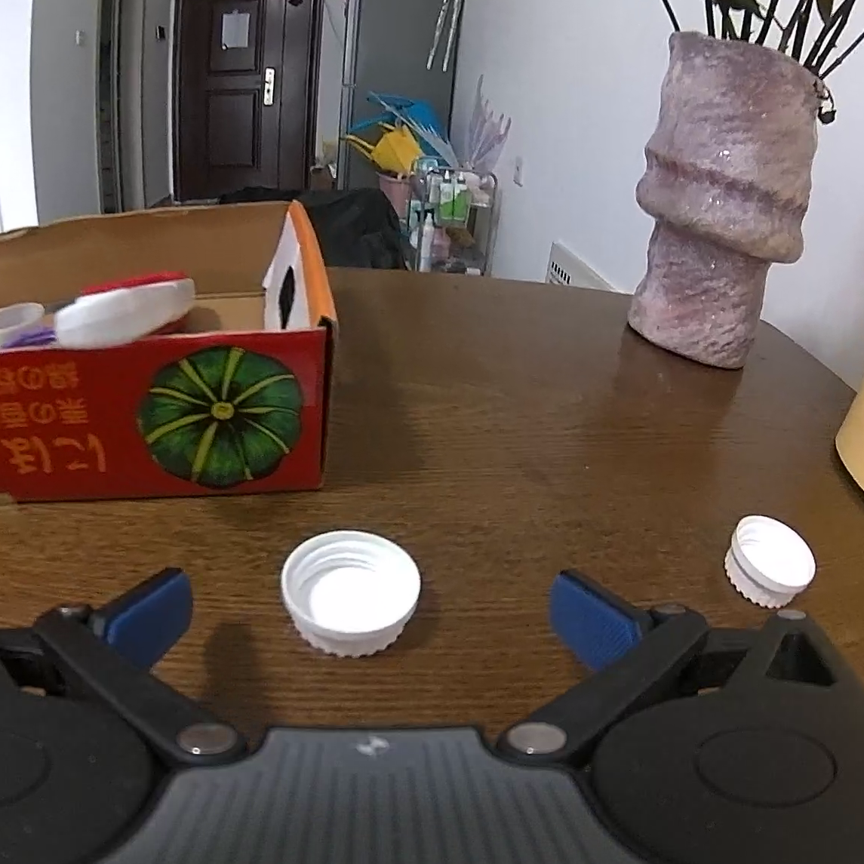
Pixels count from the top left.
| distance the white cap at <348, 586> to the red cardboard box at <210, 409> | 8 cm. |
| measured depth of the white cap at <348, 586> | 17 cm. |
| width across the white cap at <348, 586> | 4 cm. |
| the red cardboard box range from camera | 19 cm. |
